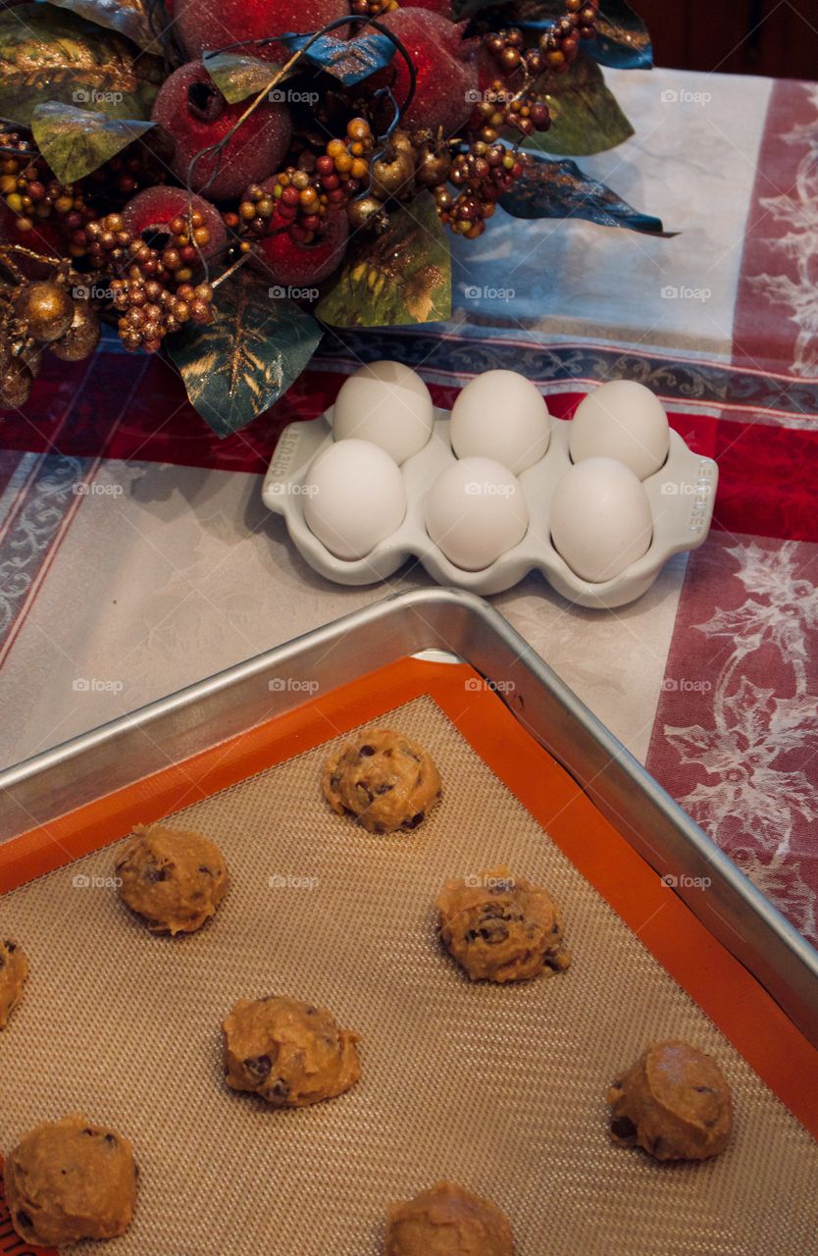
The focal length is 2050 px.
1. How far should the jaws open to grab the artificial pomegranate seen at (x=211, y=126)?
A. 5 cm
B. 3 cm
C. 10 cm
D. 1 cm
A.
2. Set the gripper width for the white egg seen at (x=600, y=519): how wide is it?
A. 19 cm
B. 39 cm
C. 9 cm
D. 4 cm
D.
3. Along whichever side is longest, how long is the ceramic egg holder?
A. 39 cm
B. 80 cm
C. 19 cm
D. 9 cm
C.
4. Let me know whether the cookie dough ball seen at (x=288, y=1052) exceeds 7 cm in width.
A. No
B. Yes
A.
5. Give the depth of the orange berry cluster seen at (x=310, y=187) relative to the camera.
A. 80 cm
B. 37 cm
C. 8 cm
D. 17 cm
A.
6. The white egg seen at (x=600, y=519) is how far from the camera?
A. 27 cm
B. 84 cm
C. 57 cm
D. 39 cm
B.
